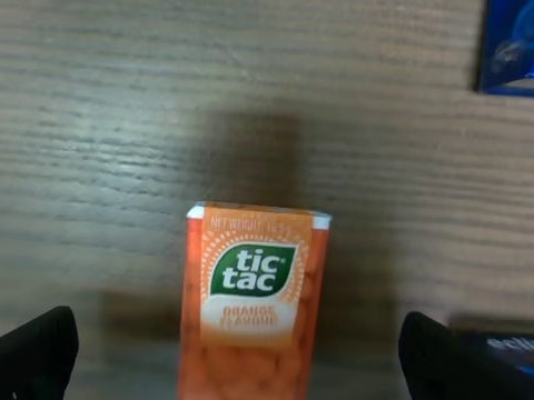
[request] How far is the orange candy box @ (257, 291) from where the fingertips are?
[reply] About 2.4 cm.
